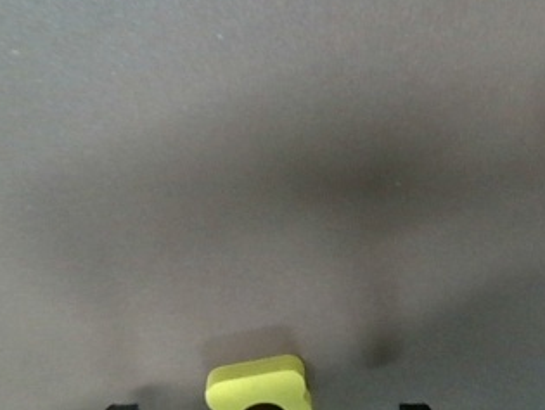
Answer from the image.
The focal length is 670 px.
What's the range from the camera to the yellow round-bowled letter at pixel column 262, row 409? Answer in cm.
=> Roughly 16.9 cm.
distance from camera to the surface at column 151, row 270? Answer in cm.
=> Roughly 16.2 cm.
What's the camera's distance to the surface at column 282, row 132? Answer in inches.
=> Roughly 6.0 in.
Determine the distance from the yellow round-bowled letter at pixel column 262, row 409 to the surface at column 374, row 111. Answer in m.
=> Roughly 0.078 m.
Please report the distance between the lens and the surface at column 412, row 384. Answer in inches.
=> Roughly 6.6 in.
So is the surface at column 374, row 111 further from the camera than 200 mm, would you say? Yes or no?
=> No.
